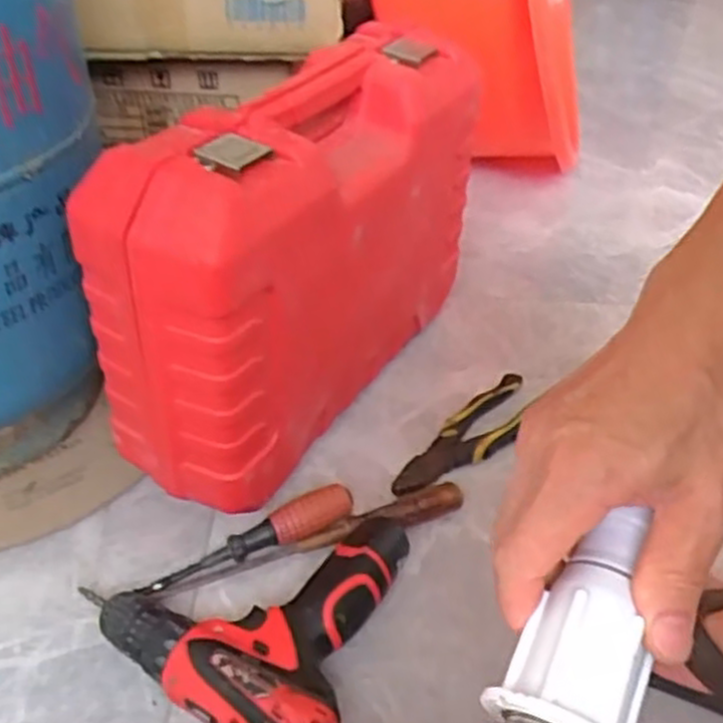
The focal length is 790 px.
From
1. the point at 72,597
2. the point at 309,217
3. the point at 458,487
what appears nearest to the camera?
the point at 309,217

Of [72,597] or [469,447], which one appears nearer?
[72,597]

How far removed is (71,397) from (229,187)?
0.316m

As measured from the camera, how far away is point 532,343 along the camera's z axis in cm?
87.5

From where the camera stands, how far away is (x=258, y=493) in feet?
2.033

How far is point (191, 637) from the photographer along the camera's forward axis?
20.87 inches

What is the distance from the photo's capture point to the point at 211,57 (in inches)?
29.46

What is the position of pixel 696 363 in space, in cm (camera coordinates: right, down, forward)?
(12.1, 0.1, 28.7)

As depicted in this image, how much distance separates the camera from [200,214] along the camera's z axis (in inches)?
18.79

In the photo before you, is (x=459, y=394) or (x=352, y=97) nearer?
(x=352, y=97)

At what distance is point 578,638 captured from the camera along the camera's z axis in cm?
28.5

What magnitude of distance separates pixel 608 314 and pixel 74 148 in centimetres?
60.9

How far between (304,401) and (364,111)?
9.52 inches

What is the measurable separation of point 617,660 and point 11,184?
18.53 inches

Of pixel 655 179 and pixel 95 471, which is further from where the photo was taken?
pixel 655 179

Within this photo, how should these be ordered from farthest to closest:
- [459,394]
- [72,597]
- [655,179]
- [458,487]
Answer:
[655,179], [459,394], [458,487], [72,597]

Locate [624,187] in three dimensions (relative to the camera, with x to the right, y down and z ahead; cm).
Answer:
(38.1, -25.3, 114.5)

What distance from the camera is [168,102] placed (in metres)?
0.807

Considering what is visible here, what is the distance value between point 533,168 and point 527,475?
0.914 metres

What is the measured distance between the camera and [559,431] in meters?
0.295

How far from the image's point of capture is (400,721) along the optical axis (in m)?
0.539

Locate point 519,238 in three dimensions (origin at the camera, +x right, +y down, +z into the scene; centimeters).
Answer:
(20.8, -16.2, 103.4)

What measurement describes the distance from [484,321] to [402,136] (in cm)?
30.0
